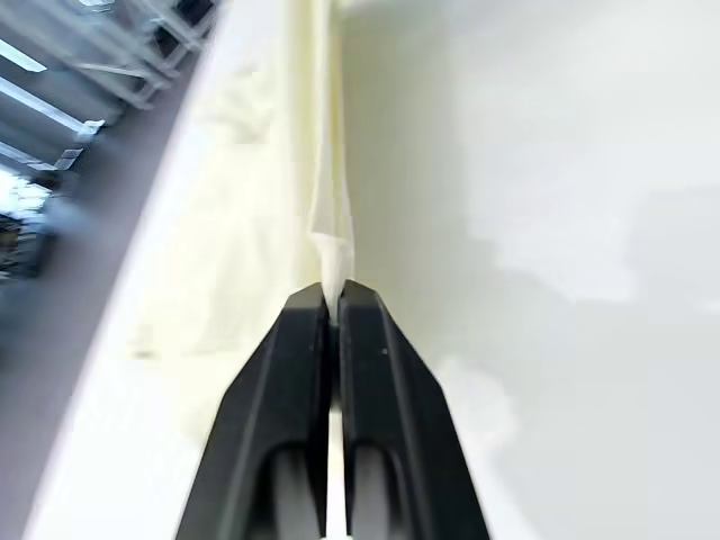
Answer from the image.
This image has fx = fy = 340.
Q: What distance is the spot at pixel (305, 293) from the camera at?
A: 8 centimeters.
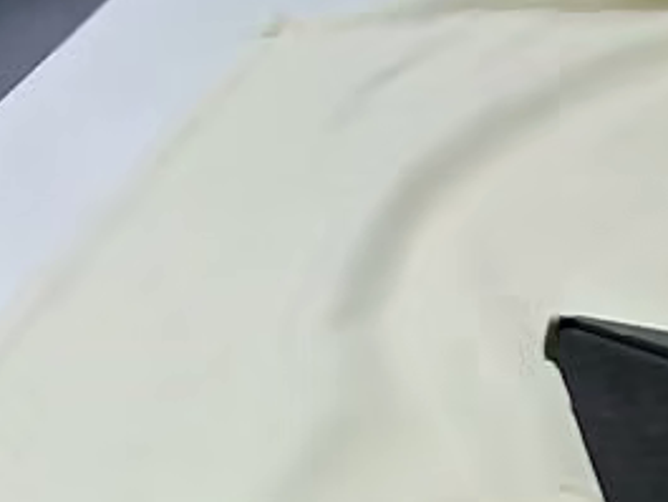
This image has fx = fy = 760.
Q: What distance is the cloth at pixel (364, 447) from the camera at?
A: 21 centimeters.
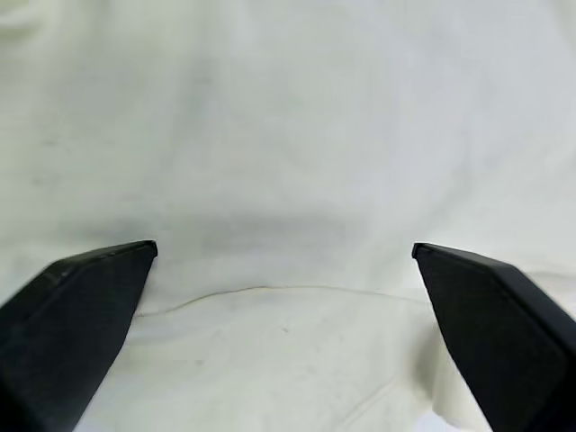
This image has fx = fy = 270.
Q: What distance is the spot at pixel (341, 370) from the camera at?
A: 12 centimeters.
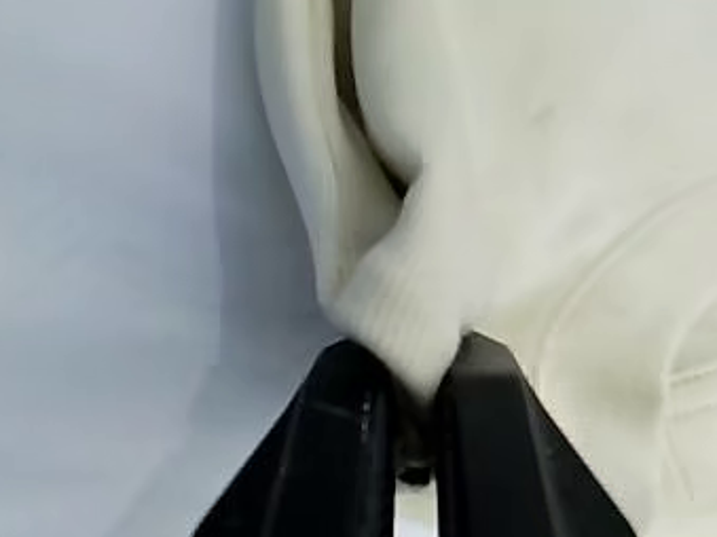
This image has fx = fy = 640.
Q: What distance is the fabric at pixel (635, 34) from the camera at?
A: 10 centimeters.
